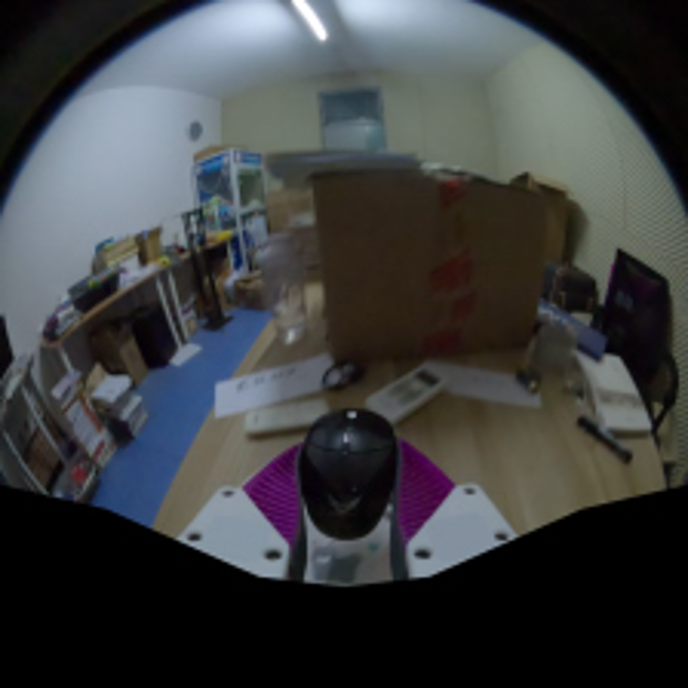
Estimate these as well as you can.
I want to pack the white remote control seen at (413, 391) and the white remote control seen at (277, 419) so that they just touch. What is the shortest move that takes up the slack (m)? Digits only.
0.057

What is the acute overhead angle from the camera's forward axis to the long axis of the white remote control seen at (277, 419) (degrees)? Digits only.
80

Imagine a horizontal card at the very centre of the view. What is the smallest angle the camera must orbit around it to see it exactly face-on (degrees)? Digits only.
59

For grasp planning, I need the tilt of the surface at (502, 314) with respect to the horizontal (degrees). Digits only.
88

